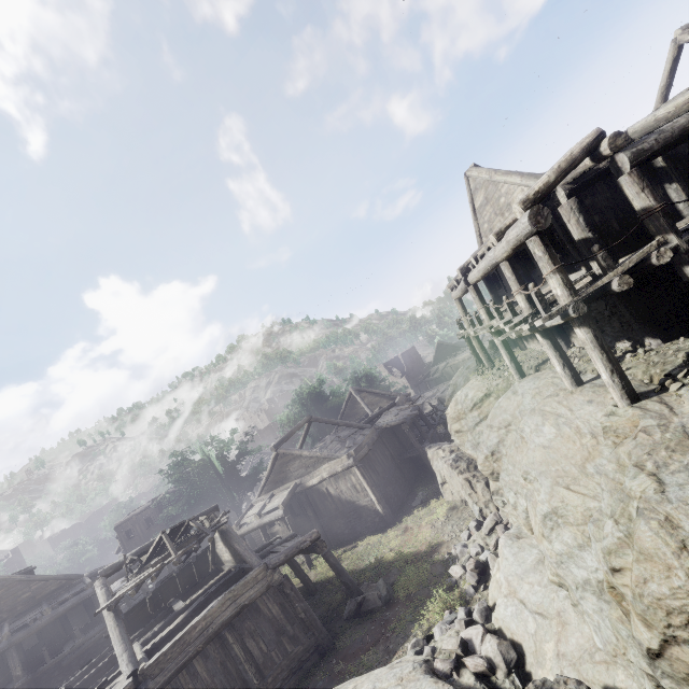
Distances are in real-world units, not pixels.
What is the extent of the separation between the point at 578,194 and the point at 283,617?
56.0 ft

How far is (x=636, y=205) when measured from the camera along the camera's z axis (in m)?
7.78

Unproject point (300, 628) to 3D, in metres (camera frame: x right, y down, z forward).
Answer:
(-1.61, 10.46, 12.70)

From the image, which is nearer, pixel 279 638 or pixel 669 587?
pixel 669 587

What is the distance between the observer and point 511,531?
1058 centimetres

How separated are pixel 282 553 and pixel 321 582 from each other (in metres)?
6.63

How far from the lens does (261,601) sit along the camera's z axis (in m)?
12.6

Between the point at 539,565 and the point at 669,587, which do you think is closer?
the point at 669,587

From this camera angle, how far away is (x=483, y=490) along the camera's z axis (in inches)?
571

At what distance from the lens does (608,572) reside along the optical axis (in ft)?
16.7

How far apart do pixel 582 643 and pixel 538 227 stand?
28.1 feet

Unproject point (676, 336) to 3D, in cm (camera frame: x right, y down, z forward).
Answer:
(892, -22, 925)

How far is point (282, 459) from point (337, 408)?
2216cm

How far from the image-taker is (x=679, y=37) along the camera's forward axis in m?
13.6

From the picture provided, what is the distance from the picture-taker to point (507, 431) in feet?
41.7

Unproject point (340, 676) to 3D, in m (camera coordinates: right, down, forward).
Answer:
(-0.12, 10.67, 11.07)

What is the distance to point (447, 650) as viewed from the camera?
348 inches

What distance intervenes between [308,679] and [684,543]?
1267cm

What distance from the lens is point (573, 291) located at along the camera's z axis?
791cm

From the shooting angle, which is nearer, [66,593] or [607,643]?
[607,643]

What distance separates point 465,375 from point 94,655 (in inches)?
1218

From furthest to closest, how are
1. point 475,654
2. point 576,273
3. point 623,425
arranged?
point 576,273
point 475,654
point 623,425

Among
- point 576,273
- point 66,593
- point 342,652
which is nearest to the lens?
point 576,273
